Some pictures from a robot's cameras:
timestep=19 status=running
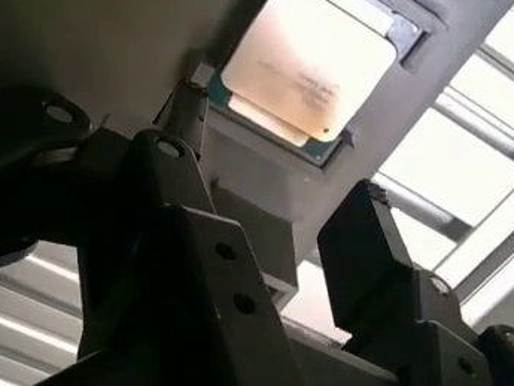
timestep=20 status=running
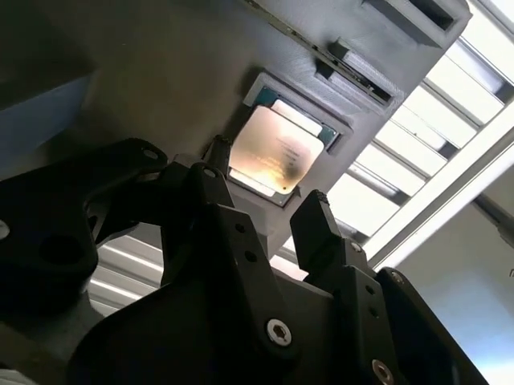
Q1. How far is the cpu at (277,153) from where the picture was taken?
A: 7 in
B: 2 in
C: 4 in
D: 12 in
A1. A: 7 in

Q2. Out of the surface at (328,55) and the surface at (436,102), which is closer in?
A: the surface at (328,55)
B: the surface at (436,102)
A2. A: the surface at (328,55)

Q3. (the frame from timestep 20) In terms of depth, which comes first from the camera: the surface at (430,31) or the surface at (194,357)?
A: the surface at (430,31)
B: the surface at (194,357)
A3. B: the surface at (194,357)

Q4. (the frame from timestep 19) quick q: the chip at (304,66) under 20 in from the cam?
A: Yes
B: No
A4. A: Yes

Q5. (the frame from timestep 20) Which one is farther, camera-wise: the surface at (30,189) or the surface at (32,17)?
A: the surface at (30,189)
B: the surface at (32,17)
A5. B: the surface at (32,17)

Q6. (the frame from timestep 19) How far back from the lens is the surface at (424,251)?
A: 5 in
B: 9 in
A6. B: 9 in

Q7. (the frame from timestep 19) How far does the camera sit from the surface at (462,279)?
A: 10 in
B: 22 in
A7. A: 10 in

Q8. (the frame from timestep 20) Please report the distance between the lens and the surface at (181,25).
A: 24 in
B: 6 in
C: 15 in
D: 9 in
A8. B: 6 in

